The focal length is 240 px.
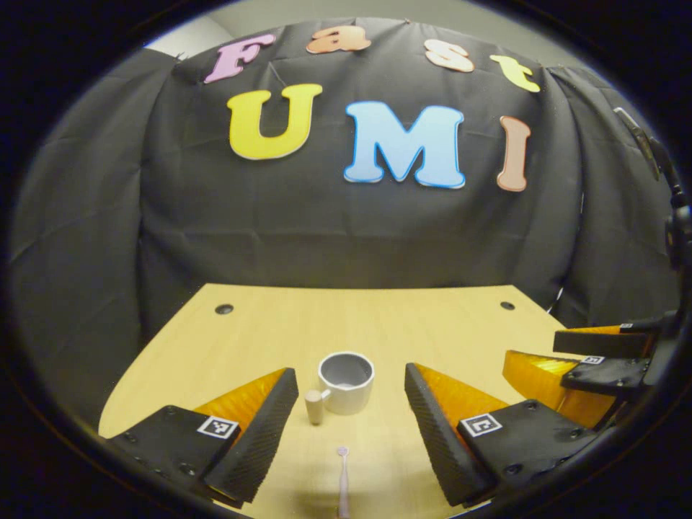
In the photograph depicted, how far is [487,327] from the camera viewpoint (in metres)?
0.569

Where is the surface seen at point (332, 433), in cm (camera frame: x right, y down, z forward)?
(-2.2, 32.8, 27.8)

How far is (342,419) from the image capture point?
0.310 m

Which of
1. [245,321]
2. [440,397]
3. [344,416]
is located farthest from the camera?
[245,321]

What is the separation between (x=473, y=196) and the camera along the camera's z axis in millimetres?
689

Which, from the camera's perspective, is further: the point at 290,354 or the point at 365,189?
the point at 365,189

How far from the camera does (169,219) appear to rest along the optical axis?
0.760 meters

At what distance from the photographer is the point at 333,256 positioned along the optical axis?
0.800 meters

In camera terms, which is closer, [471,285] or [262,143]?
[262,143]

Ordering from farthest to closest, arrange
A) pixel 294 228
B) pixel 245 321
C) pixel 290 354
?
pixel 294 228
pixel 245 321
pixel 290 354

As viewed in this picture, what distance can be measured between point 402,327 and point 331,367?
11.82 inches

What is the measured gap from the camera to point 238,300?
70.6 centimetres

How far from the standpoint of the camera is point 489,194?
0.684 m

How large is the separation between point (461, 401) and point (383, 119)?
0.797 m

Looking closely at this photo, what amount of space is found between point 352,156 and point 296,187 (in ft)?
0.710

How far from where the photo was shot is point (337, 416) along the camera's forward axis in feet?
1.040

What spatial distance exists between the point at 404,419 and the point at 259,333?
0.422 meters

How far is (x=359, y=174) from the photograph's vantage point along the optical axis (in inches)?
27.29

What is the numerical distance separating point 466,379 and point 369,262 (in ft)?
1.750

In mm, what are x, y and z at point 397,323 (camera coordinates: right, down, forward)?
(146, 205, 618)

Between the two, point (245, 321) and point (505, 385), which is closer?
point (505, 385)

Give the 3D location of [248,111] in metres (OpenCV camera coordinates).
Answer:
(-0.349, -0.607, 0.610)

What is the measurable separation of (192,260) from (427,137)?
1043mm
